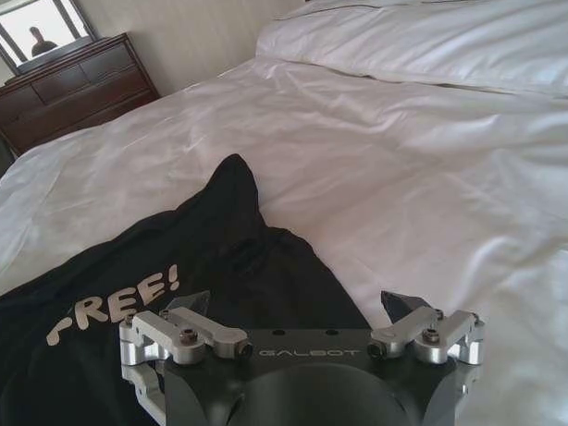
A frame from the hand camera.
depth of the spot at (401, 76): 705 millimeters
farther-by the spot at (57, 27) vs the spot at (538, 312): 2512 millimeters
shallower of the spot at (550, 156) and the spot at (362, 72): The spot at (550, 156)
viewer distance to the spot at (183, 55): 3193 millimeters
